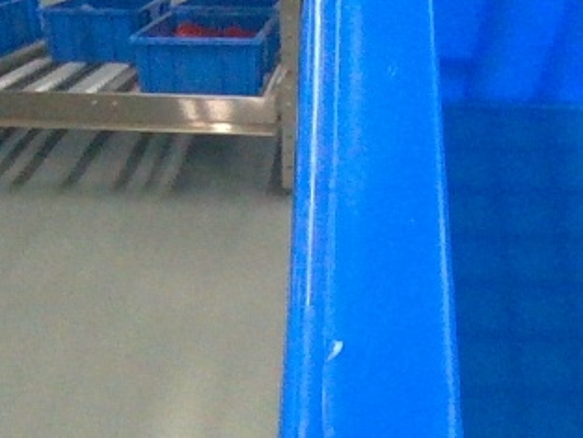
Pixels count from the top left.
farther one between the point at 392,345 and the point at 563,427: the point at 563,427
line length the point at 338,373 to the point at 436,381: 0.4 inches
the point at 574,146–the point at 392,345 distance: 9.3 inches
range to the point at 401,228: 3.7 inches
the point at 338,373 z distance from camera: 3.3 inches
measured distance the point at 401,228 to the point at 563,0: 7.9 inches
